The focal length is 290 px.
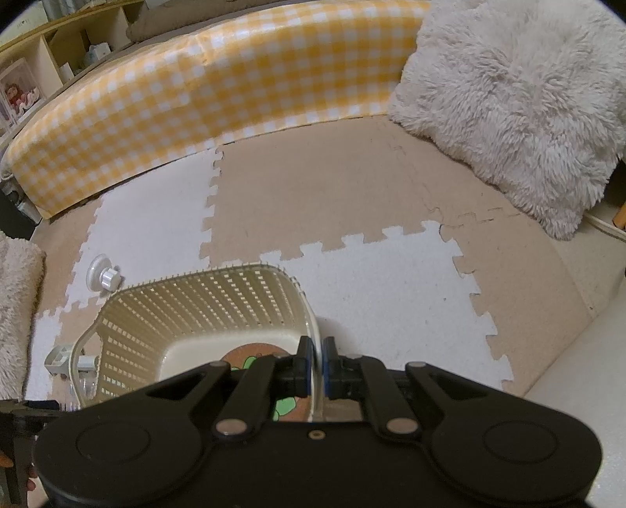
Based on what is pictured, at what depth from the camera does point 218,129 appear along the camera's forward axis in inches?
17.94

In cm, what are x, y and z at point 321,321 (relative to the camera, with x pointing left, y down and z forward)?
(-0.1, 4.8, 27.5)

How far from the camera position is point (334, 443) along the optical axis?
0.163ft

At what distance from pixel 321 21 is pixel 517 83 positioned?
11.08 inches

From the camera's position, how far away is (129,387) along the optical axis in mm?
214

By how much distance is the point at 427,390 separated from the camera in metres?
0.068

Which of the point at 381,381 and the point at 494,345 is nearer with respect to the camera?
the point at 381,381

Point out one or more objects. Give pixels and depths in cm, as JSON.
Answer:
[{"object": "cream lattice basket", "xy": [203, 308], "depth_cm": 24.0}, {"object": "white knob", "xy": [102, 275], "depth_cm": 31.4}, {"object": "yellow checked bumper", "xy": [219, 86], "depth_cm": 37.2}]

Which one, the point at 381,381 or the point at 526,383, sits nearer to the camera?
the point at 381,381

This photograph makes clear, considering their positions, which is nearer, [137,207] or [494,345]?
[494,345]

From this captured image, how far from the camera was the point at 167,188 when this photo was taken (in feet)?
1.451

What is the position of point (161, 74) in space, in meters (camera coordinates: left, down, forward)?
(0.246, -0.305, 0.326)

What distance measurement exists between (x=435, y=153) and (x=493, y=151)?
0.110 metres

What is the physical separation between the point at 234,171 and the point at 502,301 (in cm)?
41.4

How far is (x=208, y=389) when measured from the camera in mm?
68

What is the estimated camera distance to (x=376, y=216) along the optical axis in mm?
337

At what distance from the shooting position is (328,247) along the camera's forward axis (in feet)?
1.053

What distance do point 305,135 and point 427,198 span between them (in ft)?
0.797
